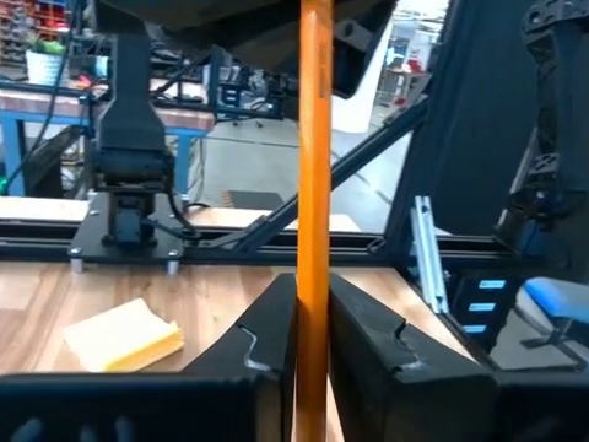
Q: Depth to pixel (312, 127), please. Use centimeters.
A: Looks like 8.8 cm.
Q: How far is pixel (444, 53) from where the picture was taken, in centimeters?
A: Estimated at 47.6 cm.
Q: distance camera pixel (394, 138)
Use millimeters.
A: 503 mm, roughly.
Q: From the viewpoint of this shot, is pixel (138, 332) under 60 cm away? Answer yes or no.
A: Yes
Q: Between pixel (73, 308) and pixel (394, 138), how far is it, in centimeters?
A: Straight line: 41.5 cm.
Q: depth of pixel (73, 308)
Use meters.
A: About 0.394 m.
